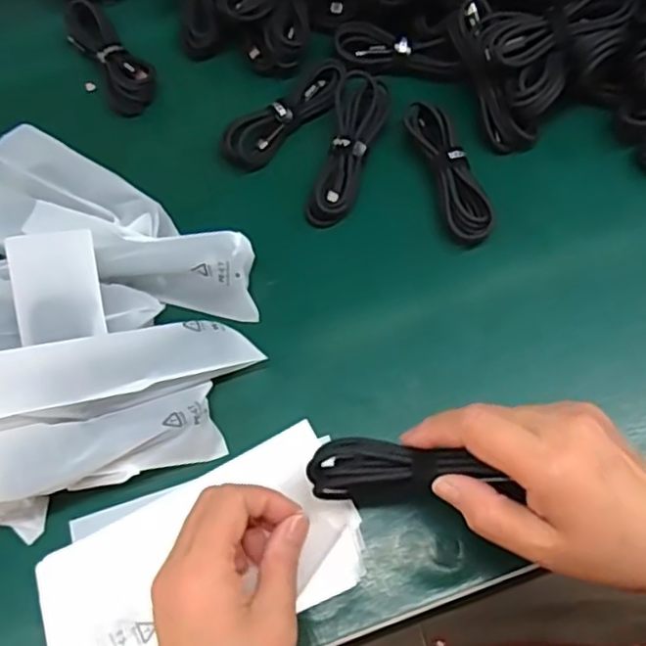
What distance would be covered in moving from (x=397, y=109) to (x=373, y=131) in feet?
0.082

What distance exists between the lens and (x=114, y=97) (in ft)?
1.638

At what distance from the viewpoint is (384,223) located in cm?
45.1

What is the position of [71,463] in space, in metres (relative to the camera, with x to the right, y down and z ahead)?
(-0.132, 0.074, 0.342)

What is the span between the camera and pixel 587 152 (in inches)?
18.40

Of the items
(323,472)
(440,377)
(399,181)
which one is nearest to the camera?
(323,472)

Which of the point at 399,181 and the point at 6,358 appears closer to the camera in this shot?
the point at 6,358

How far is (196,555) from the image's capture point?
11.73 inches

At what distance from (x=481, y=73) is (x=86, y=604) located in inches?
16.46

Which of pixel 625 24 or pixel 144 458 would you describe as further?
pixel 625 24

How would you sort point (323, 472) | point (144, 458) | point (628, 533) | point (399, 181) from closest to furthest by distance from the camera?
point (628, 533)
point (323, 472)
point (144, 458)
point (399, 181)

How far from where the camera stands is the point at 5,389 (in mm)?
332

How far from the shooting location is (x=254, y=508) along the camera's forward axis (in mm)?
324

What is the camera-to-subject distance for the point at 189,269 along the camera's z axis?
40.8 centimetres

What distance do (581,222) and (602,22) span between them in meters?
0.136

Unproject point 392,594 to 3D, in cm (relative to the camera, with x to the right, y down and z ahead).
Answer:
(3.8, 14.9, 35.8)

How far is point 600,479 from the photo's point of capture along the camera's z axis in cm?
28.1

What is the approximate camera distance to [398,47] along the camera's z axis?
48.6cm

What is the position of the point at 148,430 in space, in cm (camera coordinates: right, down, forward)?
(-9.6, 5.9, 36.0)

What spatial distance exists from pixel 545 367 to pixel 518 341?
24 mm

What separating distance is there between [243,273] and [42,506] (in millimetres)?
182

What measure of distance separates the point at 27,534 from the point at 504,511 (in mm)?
271

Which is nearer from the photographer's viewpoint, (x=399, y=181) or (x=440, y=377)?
(x=440, y=377)
